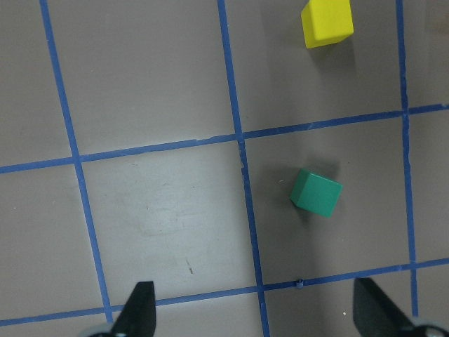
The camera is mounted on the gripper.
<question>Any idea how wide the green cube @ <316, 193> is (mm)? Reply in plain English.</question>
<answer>Side to side, the width of the green cube @ <316, 193> is about 61 millimetres.</answer>
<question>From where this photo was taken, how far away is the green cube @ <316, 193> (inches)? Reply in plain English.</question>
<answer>The estimated depth of the green cube @ <316, 193> from the camera is 17.4 inches.</answer>
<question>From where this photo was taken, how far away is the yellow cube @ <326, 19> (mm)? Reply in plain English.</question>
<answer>Relative to the camera, the yellow cube @ <326, 19> sits at a depth of 407 millimetres.</answer>
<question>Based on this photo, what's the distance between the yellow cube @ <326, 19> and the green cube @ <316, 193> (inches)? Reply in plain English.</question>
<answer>The yellow cube @ <326, 19> and the green cube @ <316, 193> sit about 8.7 inches from each other.</answer>
